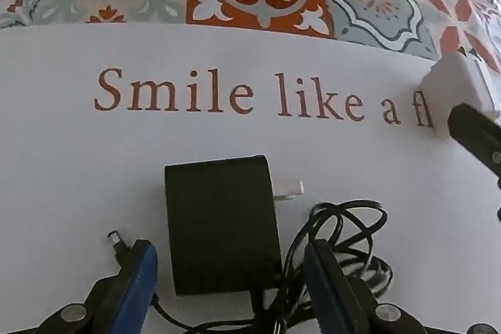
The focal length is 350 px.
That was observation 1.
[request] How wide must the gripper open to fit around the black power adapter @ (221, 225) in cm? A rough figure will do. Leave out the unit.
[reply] 4
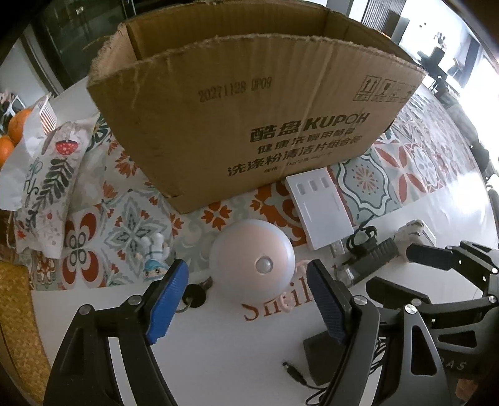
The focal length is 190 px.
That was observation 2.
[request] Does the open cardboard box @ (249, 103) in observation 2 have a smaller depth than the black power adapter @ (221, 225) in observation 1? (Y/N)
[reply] Y
